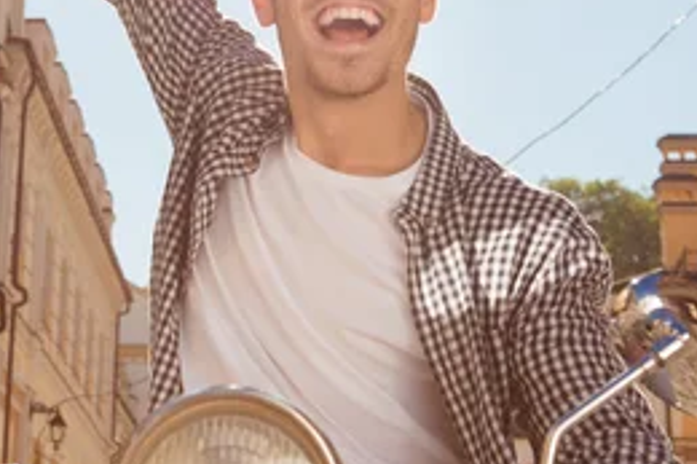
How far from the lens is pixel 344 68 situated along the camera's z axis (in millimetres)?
2454

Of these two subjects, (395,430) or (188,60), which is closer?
(395,430)

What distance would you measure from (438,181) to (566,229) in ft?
0.70

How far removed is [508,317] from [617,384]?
484mm

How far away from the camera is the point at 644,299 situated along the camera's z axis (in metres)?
1.99

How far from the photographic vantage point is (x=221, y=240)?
2.48 metres

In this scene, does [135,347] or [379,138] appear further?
[135,347]

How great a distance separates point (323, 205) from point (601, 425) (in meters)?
0.57

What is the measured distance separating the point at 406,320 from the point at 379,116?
1.16 ft

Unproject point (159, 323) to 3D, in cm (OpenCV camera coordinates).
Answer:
(-27, 13, 246)

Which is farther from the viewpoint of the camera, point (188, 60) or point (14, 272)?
point (14, 272)

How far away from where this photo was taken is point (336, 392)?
7.47ft

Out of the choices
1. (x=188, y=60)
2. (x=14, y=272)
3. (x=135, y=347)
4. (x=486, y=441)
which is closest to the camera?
(x=486, y=441)

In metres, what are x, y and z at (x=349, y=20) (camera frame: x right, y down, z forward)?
(0.00, -0.30, 2.46)

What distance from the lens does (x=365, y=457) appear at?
7.34ft

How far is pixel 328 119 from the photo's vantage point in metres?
2.51

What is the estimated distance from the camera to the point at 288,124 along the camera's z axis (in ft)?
8.56

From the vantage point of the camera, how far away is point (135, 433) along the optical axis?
1585mm

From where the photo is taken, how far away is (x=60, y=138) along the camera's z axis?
31.7 metres

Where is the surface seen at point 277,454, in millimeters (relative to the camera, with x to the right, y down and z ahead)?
(-65, 202, 1570)

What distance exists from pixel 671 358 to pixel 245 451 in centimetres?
61

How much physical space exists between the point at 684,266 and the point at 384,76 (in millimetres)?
31268

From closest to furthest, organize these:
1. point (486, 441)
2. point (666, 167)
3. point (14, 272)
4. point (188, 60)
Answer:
1. point (486, 441)
2. point (188, 60)
3. point (14, 272)
4. point (666, 167)
